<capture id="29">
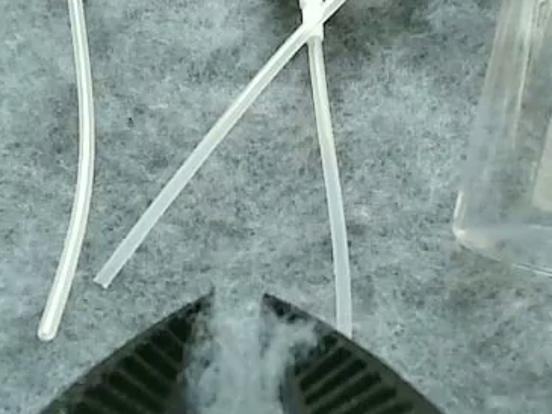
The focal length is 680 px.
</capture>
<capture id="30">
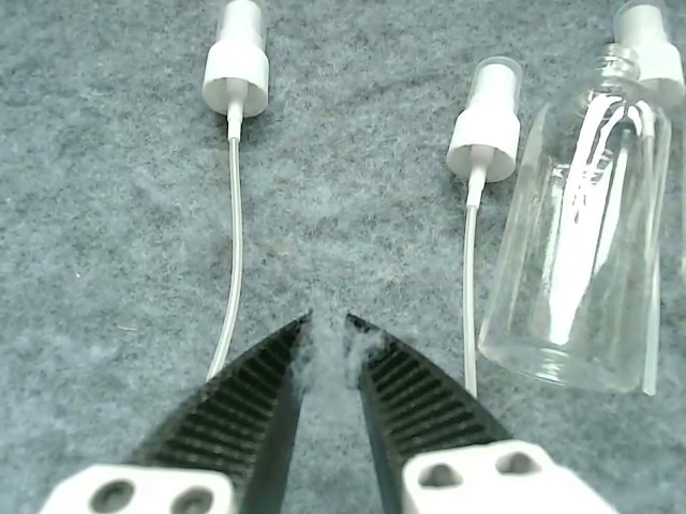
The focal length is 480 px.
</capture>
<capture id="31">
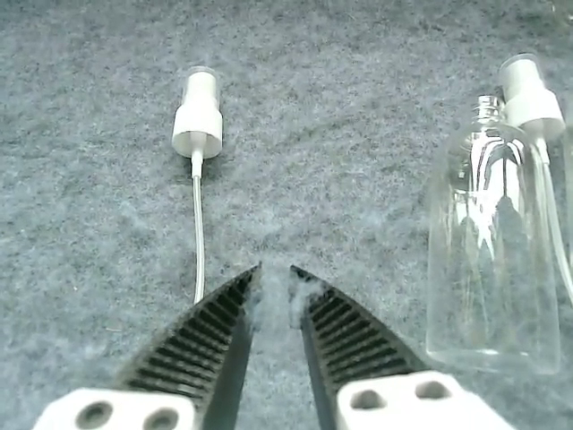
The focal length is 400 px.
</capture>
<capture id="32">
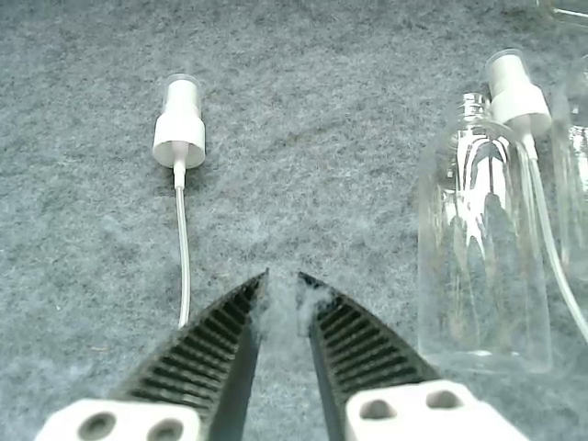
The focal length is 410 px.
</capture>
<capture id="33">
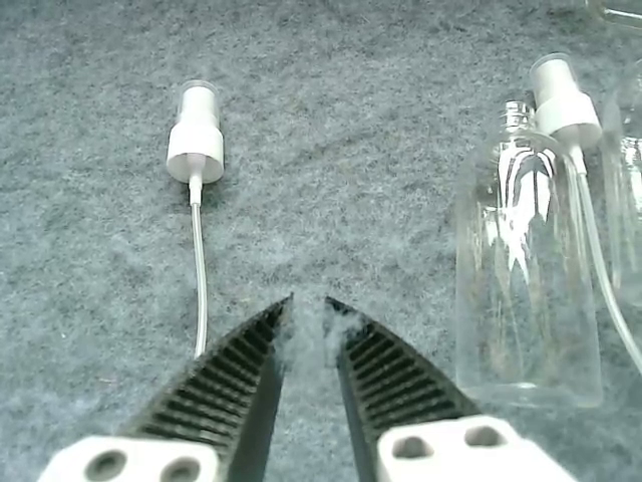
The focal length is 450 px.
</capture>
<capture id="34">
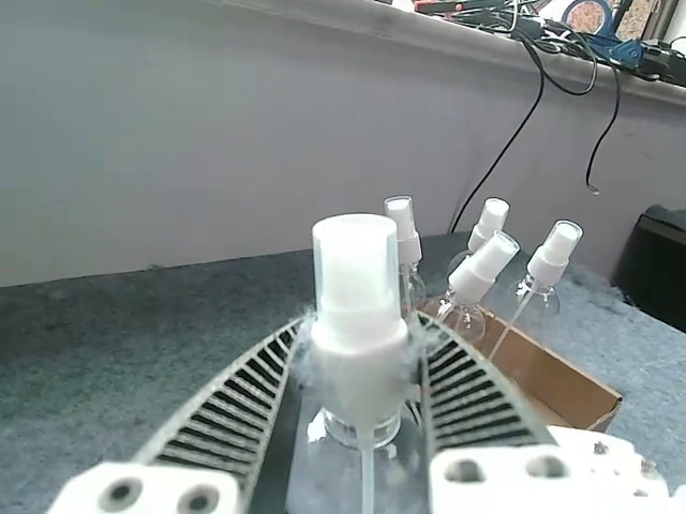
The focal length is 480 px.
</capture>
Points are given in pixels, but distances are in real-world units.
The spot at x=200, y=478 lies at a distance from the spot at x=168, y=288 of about 18 inches.
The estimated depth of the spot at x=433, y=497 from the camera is 3 inches.
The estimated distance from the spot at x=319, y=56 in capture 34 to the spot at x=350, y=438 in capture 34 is 20 inches.
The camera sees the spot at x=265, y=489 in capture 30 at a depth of 3 inches.
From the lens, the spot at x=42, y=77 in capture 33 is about 9 inches away.
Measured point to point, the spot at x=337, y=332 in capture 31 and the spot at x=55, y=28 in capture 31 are 10 inches apart.
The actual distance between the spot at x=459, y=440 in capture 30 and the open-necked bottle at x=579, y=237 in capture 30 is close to 3 inches.
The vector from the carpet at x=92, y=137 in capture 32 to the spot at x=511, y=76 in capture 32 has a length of 8 inches.
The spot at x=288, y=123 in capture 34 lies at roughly 22 inches from the camera.
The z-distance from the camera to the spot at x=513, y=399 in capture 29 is 6 inches.
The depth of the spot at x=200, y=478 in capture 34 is 3 inches.
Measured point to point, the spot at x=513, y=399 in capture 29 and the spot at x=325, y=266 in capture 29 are 2 inches apart.
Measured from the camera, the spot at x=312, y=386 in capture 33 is 6 inches away.
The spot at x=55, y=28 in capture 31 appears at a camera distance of 10 inches.
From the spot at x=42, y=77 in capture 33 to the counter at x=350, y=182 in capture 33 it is 7 inches.
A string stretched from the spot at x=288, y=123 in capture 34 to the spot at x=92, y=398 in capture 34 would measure 14 inches.
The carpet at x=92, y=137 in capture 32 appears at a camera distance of 8 inches.
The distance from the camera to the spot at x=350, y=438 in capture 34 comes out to 5 inches.
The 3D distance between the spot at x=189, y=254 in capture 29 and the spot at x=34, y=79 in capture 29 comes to 2 inches.
